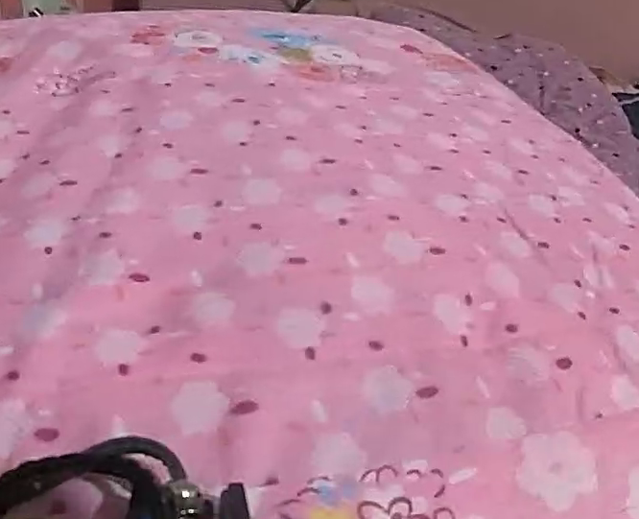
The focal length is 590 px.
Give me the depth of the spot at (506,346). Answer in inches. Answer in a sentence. It's roughly 7.5 inches from the lens.
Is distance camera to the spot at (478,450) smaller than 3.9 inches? nope
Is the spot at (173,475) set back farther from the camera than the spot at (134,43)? nope
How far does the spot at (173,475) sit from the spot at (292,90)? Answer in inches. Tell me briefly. 9.0 inches
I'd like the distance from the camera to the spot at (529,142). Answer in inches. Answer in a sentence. The depth is 13.0 inches.
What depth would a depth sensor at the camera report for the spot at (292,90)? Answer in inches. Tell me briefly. Maybe 12.1 inches.
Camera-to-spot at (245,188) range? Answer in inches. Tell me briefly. Roughly 9.0 inches from the viewpoint.
